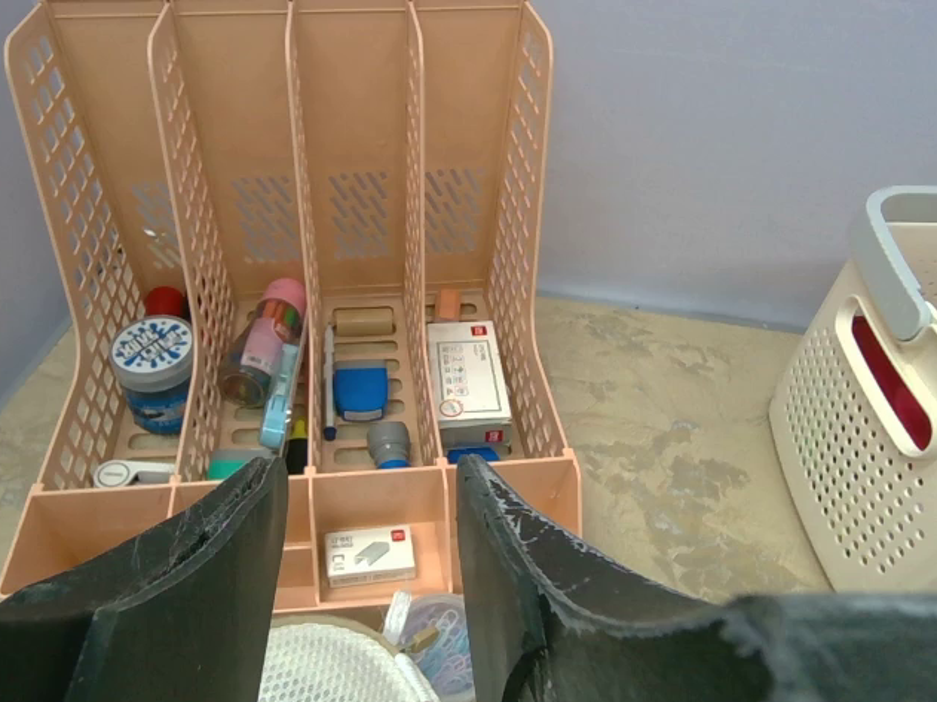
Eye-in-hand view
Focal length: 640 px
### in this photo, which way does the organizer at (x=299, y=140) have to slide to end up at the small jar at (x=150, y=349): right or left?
Left.

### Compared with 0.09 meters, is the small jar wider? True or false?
False.

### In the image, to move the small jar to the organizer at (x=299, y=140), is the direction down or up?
Up.

